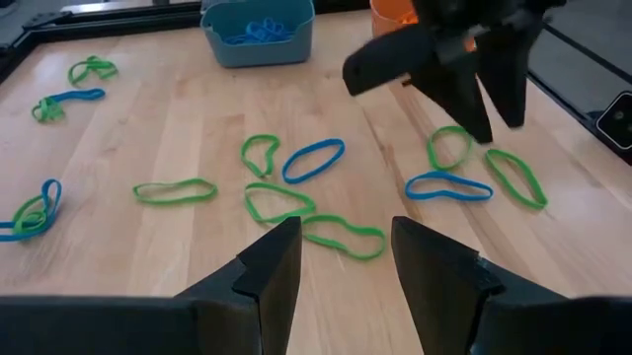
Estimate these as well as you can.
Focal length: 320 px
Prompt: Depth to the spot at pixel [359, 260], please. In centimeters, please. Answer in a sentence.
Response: Measured from the camera, the spot at pixel [359, 260] is 25.1 centimeters away.

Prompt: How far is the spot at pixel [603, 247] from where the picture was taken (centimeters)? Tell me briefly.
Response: The spot at pixel [603, 247] sits 25.0 centimeters from the camera.

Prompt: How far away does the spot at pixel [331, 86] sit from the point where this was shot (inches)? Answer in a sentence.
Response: The spot at pixel [331, 86] lies at roughly 16.5 inches from the camera.

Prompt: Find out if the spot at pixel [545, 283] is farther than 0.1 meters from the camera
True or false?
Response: true

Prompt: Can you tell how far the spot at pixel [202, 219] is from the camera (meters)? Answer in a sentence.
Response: The range from the camera to the spot at pixel [202, 219] is 0.283 meters.

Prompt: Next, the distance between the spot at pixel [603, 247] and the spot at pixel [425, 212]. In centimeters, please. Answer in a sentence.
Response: The 3D distance between the spot at pixel [603, 247] and the spot at pixel [425, 212] comes to 13.8 centimeters.

